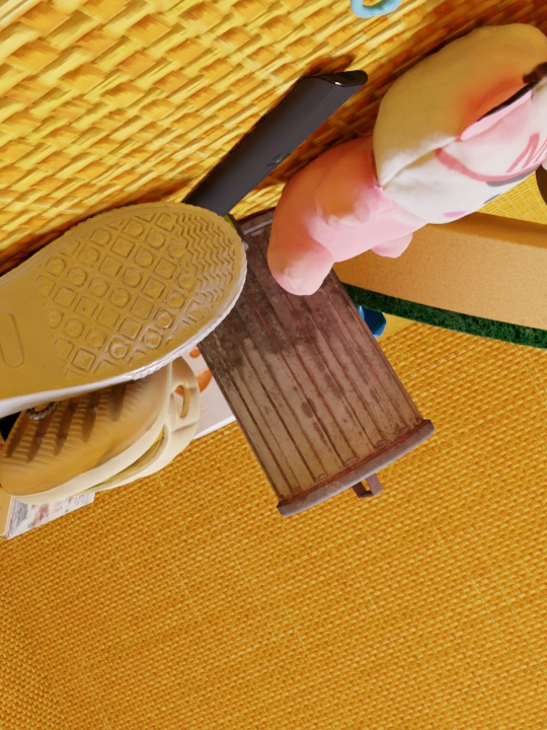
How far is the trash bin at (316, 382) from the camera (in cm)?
69.4
